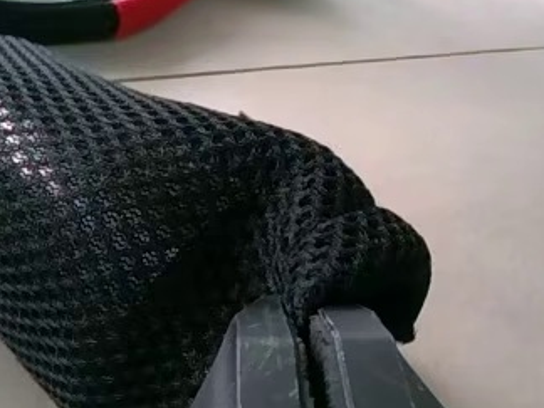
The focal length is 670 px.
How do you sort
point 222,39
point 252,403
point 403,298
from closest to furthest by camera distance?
point 252,403 < point 403,298 < point 222,39

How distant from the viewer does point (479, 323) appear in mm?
217

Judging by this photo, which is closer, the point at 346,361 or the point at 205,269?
the point at 346,361

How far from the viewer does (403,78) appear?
360mm

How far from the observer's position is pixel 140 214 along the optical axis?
0.381 ft

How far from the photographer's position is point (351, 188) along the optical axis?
0.117 m

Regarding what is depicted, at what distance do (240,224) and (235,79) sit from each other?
7.21 inches

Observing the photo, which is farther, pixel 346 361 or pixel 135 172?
pixel 135 172

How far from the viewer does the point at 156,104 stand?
13.6 centimetres

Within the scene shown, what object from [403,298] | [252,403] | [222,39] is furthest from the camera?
[222,39]

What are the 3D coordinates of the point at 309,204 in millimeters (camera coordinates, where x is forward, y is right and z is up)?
(114, 6, 0)

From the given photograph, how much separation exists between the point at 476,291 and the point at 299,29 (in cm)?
18.7

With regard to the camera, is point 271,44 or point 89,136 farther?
point 271,44

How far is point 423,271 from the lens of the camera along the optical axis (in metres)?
0.111

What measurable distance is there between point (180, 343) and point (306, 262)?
0.092ft

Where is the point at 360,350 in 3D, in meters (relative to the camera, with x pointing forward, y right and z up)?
(0.073, 0.010, -0.016)

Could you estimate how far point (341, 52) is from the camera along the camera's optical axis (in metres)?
0.358

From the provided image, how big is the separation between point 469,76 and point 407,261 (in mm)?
316

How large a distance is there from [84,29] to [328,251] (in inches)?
7.89

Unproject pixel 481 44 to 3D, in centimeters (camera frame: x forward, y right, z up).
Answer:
(45.5, 13.6, 10.3)

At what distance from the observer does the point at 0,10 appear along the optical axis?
243mm

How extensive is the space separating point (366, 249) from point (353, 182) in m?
0.020

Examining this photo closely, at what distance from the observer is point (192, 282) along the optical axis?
11.3 cm
